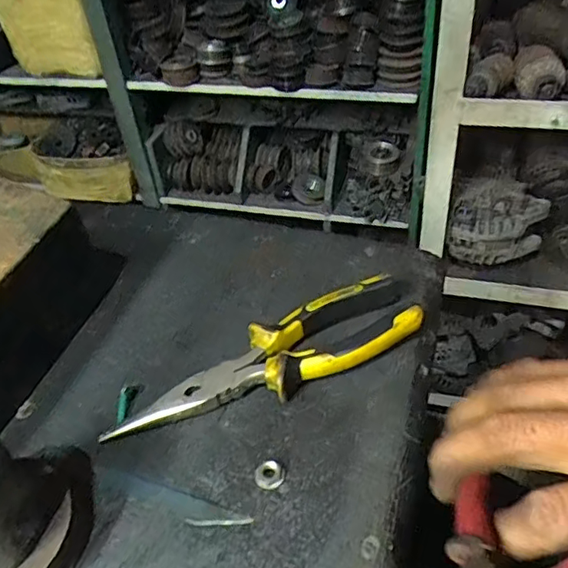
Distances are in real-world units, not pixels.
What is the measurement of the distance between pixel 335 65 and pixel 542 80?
44.3 cm

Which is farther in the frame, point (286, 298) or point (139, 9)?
point (139, 9)

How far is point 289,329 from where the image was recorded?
1.106 feet

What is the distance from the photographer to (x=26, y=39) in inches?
47.79

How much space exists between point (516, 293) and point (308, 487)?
78.2 centimetres

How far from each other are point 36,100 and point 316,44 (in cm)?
82.5

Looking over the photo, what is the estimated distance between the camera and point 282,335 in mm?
330

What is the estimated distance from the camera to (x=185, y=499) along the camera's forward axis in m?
0.282

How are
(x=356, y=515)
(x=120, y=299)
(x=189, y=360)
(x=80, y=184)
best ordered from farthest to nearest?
(x=80, y=184) > (x=120, y=299) > (x=189, y=360) > (x=356, y=515)

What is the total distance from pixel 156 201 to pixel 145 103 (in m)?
0.238

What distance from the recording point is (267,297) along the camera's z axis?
1.281ft

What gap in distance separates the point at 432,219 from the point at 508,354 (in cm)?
37.2

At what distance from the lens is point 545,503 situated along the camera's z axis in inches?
8.12

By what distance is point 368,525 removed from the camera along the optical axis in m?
0.263

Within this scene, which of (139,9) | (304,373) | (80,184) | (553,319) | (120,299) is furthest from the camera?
(80,184)

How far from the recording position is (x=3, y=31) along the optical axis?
124.0 centimetres

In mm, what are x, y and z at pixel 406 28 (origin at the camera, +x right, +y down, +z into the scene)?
(216, -450, 960)

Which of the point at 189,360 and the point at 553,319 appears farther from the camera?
the point at 553,319

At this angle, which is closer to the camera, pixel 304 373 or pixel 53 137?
pixel 304 373

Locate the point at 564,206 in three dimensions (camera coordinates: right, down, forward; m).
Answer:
(0.475, -0.131, 0.922)

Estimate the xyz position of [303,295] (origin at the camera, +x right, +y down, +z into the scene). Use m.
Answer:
(0.014, 0.008, 0.390)

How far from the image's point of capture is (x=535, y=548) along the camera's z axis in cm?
20.8

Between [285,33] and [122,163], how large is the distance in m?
0.509
